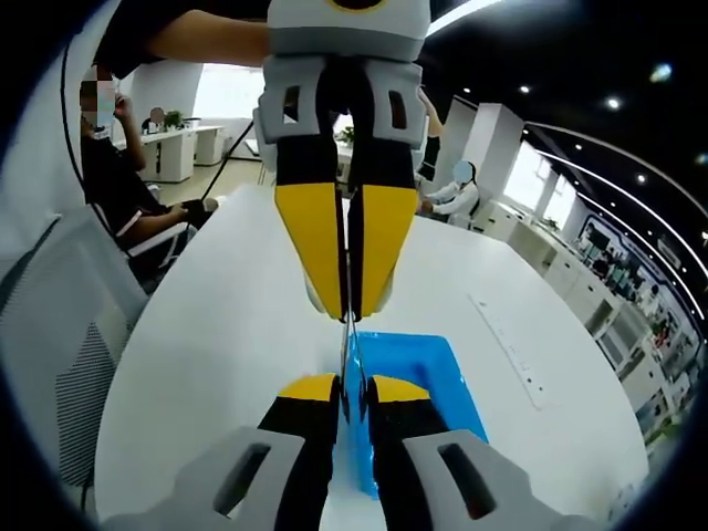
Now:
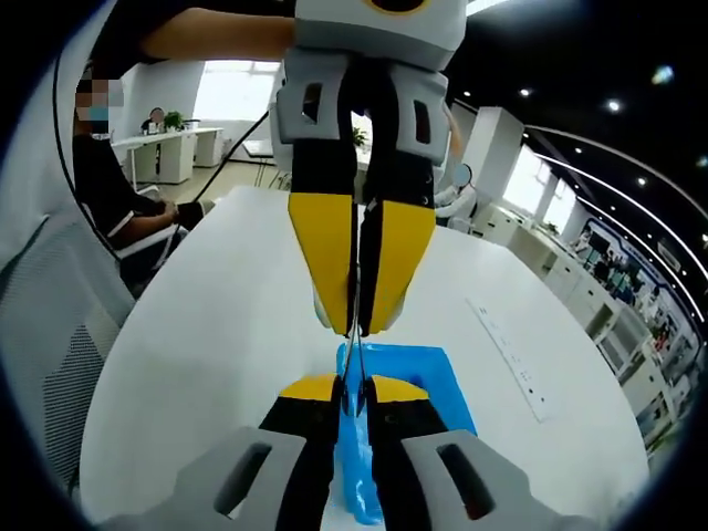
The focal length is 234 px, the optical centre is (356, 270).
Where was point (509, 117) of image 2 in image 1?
[509, 114]
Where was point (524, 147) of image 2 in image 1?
[524, 144]
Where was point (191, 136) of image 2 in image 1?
[192, 135]
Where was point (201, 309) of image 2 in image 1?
[213, 303]
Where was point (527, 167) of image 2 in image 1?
[527, 163]
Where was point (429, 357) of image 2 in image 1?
[432, 345]
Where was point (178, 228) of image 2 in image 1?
[188, 226]
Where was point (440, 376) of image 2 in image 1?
[443, 362]
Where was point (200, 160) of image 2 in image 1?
[201, 159]
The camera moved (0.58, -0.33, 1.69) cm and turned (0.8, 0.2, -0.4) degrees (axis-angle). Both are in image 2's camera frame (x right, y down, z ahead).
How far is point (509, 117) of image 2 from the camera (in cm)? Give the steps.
Match in image 1: (509, 114)
Lens distortion: too large to triangulate
Depth by eye: about 290.5 cm
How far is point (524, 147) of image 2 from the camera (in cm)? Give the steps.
Match in image 1: (524, 144)
Lens distortion: too large to triangulate
Depth by eye: about 360.2 cm
